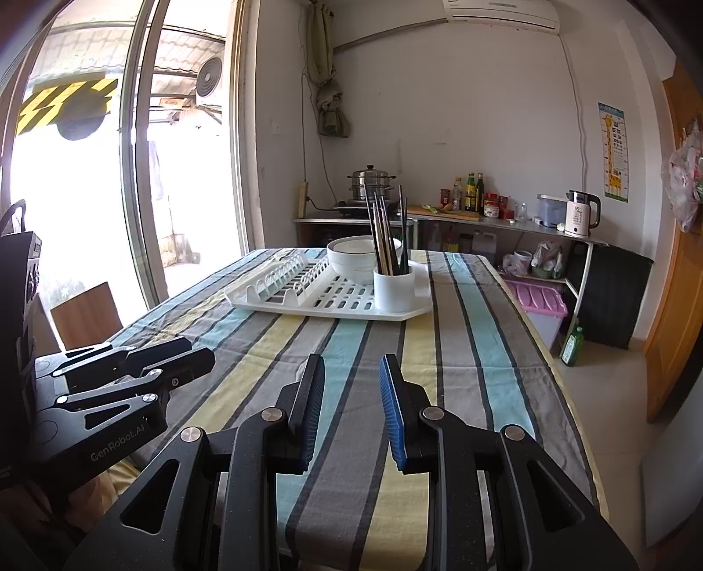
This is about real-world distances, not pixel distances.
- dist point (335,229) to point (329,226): 1.8 inches
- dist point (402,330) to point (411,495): 9.9 inches
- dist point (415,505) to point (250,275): 24.2 inches
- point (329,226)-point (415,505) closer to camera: Point (415,505)
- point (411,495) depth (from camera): 6.5 inches
